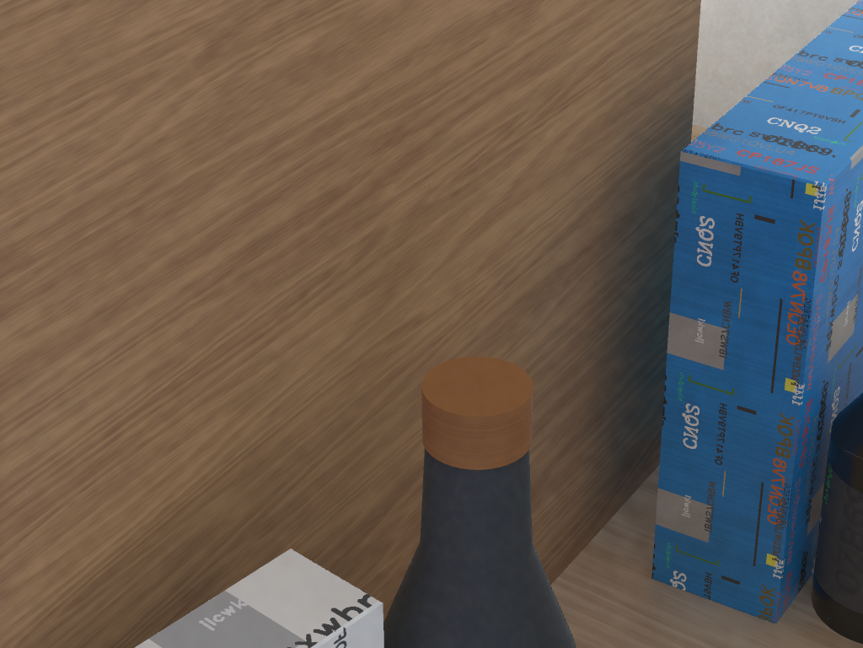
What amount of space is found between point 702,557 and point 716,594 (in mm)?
18

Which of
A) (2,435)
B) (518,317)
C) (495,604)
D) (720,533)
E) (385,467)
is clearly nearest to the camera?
(2,435)

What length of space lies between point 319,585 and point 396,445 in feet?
0.439

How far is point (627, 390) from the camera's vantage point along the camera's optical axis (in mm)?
817

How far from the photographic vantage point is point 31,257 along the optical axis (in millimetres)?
456

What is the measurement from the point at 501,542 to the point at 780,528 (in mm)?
266

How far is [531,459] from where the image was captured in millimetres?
748

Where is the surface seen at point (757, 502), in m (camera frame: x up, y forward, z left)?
(-0.071, 0.755, -0.130)

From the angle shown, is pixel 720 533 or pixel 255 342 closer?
pixel 255 342

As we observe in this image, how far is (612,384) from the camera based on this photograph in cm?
80.0

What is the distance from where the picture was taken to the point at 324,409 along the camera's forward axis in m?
0.597

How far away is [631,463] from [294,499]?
283 mm

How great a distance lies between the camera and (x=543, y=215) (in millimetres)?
697

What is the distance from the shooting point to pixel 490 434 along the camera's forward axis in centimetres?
49.9

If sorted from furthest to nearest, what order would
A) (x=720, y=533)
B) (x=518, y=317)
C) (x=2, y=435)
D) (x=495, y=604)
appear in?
(x=720, y=533) > (x=518, y=317) > (x=495, y=604) > (x=2, y=435)

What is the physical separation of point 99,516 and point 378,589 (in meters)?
0.176

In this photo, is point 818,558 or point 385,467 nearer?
point 385,467

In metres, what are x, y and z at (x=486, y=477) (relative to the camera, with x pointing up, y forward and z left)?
(-0.041, 0.507, -0.015)

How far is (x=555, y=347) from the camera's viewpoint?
0.739 metres

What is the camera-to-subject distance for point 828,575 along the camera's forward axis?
76.8 cm

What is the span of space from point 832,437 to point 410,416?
0.635 ft

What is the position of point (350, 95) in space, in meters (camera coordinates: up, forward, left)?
(0.068, 0.560, 0.024)

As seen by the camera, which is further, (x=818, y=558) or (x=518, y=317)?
(x=818, y=558)
